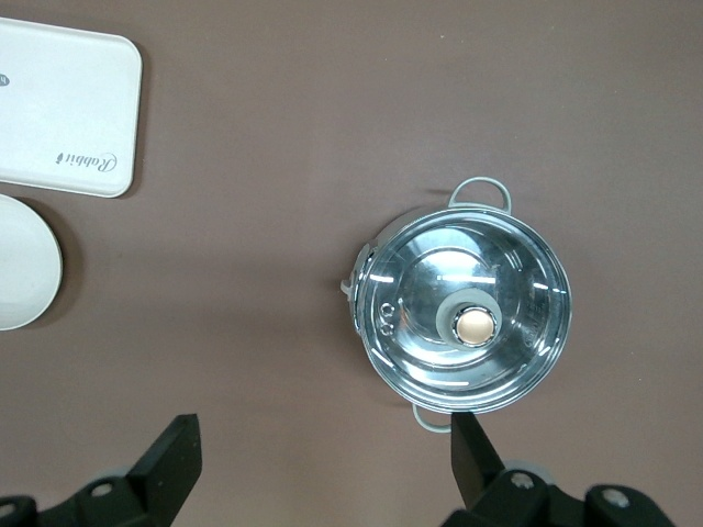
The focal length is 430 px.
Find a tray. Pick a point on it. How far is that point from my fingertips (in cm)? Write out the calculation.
Where the fingertips would meet: pixel (326, 420), depth ≈ 16.4 cm
Tray: pixel (69, 81), depth ≈ 58.7 cm
Forward = object depth − fingertip depth = 58.7 − 16.4 = 42.3 cm
Right of the fingertips ≈ -38.6 cm
Down from the fingertips ≈ -31.6 cm
Distance = √(forward² + right² + down²) = √(42.3² + (-38.6)² + (-31.6)²) = 65.4 cm
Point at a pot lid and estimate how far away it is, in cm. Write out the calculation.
Location: (465, 296)
Edge pixels: (375, 365), (553, 255)
Span in pixels = √((553 − 375)² + (365 − 255)²) = 209 px
True span ≈ 23.6 cm
Distance from the camera = focal length × true span ÷ span in pixels = 430 × 23.6 ÷ 209 = 48.6 cm
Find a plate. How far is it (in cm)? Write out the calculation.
Location: (30, 253)
Edge pixels: (30, 208), (30, 322)
Span in pixels = 322 − 208 = 114 px
True span ≈ 16.5 cm
Distance from the camera = focal length × true span ÷ span in pixels = 430 × 16.5 ÷ 114 = 62.2 cm
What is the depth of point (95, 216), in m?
0.613
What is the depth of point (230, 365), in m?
0.634
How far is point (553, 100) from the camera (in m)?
0.575
